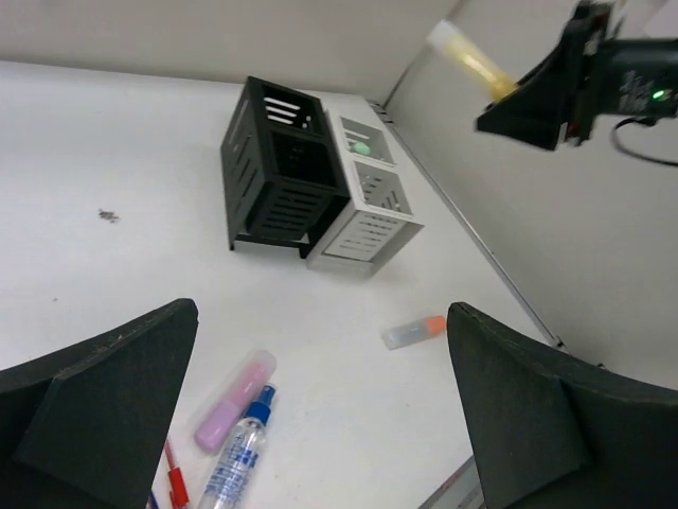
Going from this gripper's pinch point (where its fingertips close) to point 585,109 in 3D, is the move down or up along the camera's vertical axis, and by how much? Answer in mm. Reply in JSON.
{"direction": "up", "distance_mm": 131}

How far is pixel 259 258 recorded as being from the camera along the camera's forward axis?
1.732 feet

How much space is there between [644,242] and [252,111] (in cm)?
68.8

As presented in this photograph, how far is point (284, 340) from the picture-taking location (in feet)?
1.566

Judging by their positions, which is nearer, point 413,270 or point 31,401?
point 31,401

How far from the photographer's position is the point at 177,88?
0.635m

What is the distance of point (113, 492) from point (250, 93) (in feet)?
1.572

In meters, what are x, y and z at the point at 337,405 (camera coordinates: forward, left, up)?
(0.464, -0.003, -0.162)

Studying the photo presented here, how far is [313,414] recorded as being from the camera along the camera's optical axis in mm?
444

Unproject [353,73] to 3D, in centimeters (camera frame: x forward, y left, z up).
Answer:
(87.2, -3.9, 39.6)

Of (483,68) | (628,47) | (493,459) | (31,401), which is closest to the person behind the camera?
(31,401)

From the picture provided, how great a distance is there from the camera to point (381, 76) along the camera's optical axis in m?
0.934

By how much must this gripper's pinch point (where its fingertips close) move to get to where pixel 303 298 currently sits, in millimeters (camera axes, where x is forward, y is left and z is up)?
(375, 34, -30)

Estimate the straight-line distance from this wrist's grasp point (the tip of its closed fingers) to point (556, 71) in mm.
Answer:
284

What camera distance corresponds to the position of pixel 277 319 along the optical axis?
1.602 ft

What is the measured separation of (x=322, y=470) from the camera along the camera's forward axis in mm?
415

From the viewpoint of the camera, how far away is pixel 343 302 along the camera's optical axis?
55.4 centimetres

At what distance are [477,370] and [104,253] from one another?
42.3 cm

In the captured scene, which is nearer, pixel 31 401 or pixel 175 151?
pixel 31 401

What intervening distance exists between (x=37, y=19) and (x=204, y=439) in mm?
532

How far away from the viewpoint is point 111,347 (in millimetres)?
96

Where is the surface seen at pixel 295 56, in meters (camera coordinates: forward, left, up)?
(0.753, 0.073, 0.373)

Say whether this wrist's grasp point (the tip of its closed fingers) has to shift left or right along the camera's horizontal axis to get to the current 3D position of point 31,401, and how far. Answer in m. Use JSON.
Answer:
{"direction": "left", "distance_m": 0.047}

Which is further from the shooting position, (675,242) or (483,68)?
(675,242)

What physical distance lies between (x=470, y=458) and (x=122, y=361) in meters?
0.520

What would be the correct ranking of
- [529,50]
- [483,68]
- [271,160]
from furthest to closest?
[529,50] > [271,160] > [483,68]

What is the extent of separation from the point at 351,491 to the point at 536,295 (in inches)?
24.50
